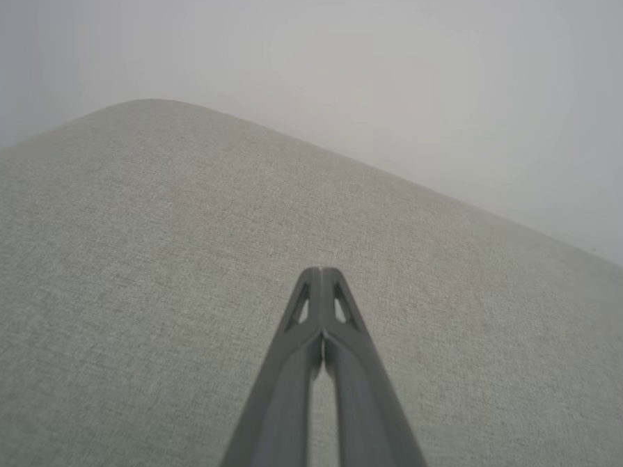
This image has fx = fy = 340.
Q1. In this picture, how far from the camera is the surface at (215, 321)?
A1. 20.5 centimeters

Q2. For the surface at (234, 336) and the surface at (298, 214), whose distance to the camera is larger?
A2. the surface at (298, 214)

Q3. Range to the surface at (558, 457)?
A3. 18.9 centimeters

Q4. Is the surface at (144, 117) more remote from the camera than the surface at (250, 351)? Write 1 for yes and 0 for no.
A4. 1

Q5. Tell me the distance between the surface at (215, 321) and the surface at (234, 336).
A5. 1.5 centimeters

Q6. what is distance of the surface at (28, 364) to the camera
A6. 17.0 centimeters

Q7. Please give distance of the surface at (250, 351) from the surface at (558, 457).
A7. 18.9 centimeters

